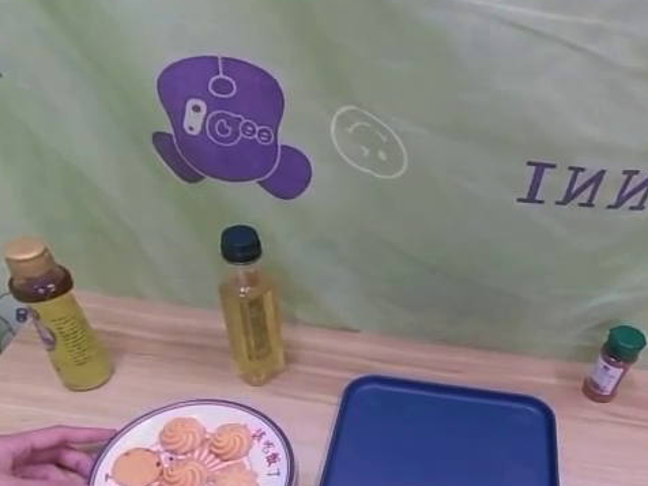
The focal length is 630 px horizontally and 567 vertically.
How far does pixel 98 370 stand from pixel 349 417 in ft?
0.843

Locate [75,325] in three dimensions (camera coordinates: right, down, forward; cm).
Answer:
(-22.9, 8.7, 61.6)

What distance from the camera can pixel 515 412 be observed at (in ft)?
2.021

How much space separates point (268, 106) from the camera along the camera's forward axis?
0.549 metres

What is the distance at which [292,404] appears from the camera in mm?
631

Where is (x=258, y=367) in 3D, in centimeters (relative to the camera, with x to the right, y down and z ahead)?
(-6.7, 14.1, 64.7)

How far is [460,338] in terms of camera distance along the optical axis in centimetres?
72.5

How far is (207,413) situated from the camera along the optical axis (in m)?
0.621

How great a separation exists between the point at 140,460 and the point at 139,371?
12.4 centimetres

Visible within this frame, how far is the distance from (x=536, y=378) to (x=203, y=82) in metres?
0.464

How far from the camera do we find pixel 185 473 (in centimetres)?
56.9

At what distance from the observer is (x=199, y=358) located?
700 mm

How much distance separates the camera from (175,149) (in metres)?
0.577

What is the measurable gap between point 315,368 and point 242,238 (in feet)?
0.679

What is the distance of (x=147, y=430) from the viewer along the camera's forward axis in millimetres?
603

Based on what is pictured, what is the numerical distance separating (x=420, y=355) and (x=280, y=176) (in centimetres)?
27.9

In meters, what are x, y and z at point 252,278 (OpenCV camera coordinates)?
(-0.065, 0.038, 0.598)

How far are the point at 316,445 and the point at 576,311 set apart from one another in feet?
1.004
